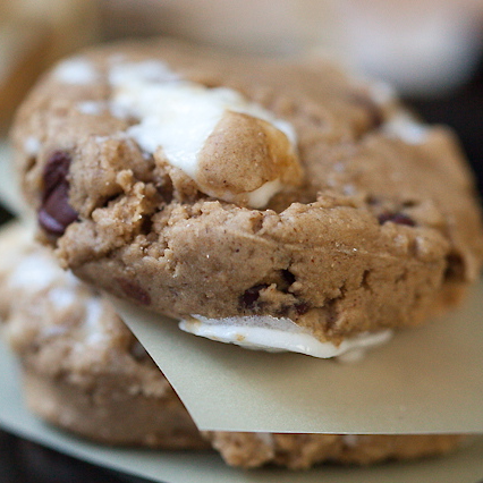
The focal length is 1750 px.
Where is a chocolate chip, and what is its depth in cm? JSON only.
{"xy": [56, 195], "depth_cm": 23.3}
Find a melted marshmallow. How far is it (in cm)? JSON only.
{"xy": [278, 336], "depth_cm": 22.5}
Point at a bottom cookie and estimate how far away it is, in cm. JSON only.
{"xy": [124, 373], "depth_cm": 23.7}
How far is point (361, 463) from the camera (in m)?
0.238
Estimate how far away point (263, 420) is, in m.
0.223
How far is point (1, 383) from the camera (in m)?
0.263
